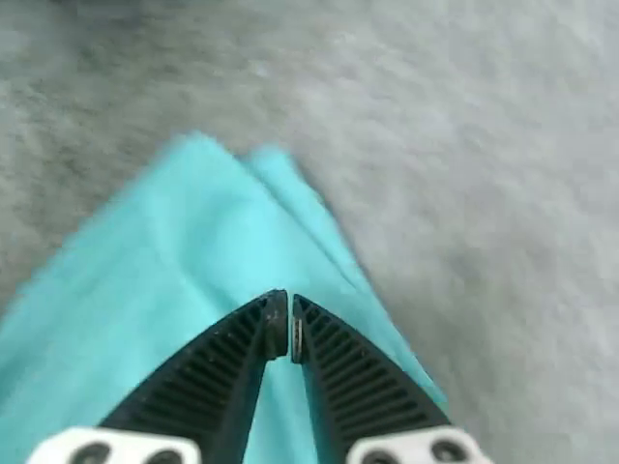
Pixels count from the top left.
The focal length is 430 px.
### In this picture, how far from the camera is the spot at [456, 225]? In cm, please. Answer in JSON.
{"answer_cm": 20.2}

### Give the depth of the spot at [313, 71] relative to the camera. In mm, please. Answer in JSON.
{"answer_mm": 186}

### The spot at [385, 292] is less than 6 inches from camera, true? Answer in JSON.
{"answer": false}

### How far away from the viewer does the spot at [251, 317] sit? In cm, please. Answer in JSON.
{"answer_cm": 12.0}

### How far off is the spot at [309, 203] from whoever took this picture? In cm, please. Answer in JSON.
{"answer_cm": 18.6}

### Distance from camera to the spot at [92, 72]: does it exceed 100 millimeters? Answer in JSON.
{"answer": true}

